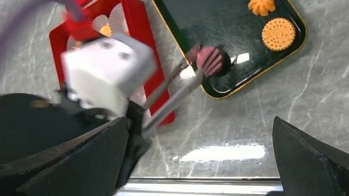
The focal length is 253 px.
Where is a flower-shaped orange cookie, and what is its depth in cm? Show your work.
Pixel: (262, 1)
Endpoints: (250, 1), (274, 2)
Span in pixels = √((274 - 250)² + (2 - 1)²) = 24 px
Physical span ≈ 3.8 cm
Depth = focal length × physical span / span in pixels = 253 × 3.8 / 24 = 40.1 cm
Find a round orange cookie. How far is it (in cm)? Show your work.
Pixel: (278, 34)
Endpoints: (266, 46), (291, 22)
Span in pixels = √((291 - 266)² + (46 - 22)²) = 35 px
Physical span ≈ 4.8 cm
Depth = focal length × physical span / span in pixels = 253 × 4.8 / 35 = 34.7 cm
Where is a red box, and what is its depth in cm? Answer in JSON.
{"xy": [135, 12], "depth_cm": 44.9}
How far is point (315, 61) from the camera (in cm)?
36.3
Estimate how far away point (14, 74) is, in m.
0.662
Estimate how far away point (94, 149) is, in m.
0.107
